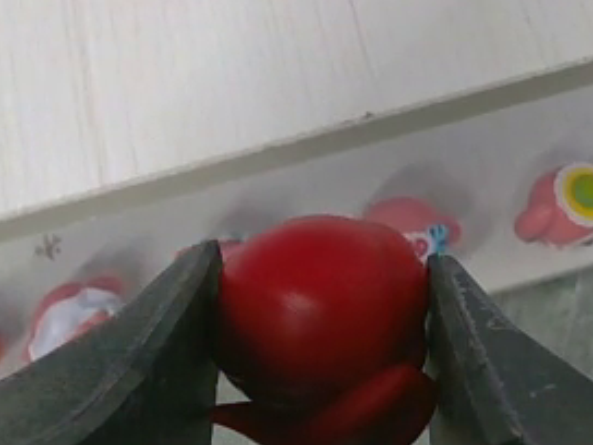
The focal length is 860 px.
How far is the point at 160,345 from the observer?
0.102 metres

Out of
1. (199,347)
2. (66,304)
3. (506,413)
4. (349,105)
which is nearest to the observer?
(506,413)

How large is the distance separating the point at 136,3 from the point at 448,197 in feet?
0.964

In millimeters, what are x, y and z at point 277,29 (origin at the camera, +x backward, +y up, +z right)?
(-195, 44, -4)

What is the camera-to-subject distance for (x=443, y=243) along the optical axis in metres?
0.412

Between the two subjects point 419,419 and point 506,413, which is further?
point 419,419

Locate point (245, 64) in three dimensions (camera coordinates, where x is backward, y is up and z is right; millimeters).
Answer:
(-194, 36, -11)

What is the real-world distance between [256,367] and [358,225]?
0.027m

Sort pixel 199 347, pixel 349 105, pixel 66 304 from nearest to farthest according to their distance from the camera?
pixel 199 347
pixel 349 105
pixel 66 304

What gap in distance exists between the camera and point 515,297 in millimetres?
512

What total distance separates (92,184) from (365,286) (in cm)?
9.1

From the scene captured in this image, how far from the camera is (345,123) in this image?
18.6cm

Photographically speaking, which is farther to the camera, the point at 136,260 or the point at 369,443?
the point at 136,260

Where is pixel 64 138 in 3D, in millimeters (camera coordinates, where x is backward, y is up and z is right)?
(-196, 19, -52)

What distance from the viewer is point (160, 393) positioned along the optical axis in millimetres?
98

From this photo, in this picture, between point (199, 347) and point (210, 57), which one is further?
point (210, 57)

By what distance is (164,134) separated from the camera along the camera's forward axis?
19.2 centimetres

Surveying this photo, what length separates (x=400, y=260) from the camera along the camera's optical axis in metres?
0.129

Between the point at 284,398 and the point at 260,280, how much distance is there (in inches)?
0.66

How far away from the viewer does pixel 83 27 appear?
0.203m

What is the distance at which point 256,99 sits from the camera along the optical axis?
19.1 cm

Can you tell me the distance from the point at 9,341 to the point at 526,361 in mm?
438
